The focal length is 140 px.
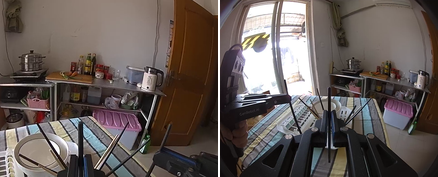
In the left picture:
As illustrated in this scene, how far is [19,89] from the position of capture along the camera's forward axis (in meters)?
1.309

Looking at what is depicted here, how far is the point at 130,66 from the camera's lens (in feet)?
5.661

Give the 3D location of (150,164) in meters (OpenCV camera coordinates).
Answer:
(0.496, 0.800, 1.354)

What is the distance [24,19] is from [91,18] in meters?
0.812

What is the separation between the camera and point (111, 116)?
1575 mm

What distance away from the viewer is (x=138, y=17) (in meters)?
1.585

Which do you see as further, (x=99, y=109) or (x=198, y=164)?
(x=99, y=109)

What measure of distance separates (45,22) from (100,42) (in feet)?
2.339

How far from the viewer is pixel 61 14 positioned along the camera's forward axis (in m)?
1.477

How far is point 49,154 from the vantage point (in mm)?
329

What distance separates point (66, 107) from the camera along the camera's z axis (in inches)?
64.28

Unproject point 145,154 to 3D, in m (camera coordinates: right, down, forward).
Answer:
(0.467, 0.752, 1.507)

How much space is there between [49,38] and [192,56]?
1.675 meters

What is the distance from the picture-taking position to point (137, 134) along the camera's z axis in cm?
142.5

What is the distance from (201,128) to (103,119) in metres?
2.448

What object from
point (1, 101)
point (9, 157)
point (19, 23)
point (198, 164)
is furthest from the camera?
point (19, 23)

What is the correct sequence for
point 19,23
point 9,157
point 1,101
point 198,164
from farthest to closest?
point 19,23 > point 1,101 > point 9,157 > point 198,164

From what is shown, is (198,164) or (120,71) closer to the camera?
(198,164)

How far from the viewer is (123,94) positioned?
1.761m

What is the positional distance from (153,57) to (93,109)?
3.391 feet

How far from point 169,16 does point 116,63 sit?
1030 mm

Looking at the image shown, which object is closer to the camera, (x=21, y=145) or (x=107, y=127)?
(x=21, y=145)

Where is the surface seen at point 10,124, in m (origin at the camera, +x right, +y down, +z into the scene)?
(-1.125, 0.365, 1.285)
